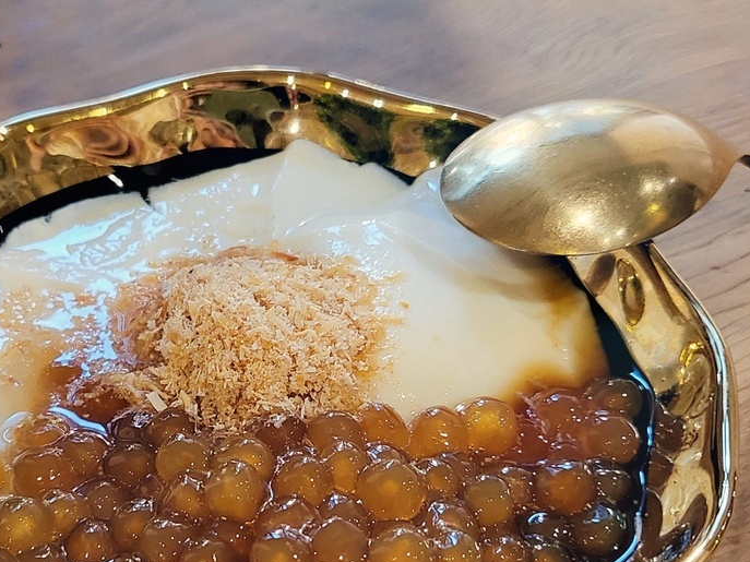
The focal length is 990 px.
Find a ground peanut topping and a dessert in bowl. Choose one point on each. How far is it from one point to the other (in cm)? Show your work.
Ground peanut topping: at (251, 335), depth ≈ 17.7 cm
Dessert in bowl: at (217, 438), depth ≈ 17.3 cm
Offset in the image plane ≈ 1.9 cm
Depth offset = 17.7 - 17.3 = 0.4 cm
Straight-line distance = √(offset in the image plane² + depth offset²) = √(1.9² + 0.4²) = 1.9 cm
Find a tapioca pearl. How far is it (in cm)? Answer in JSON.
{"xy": [400, 561], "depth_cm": 15.1}
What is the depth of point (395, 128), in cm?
21.3
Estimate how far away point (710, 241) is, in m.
0.219
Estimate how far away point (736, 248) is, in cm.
21.8
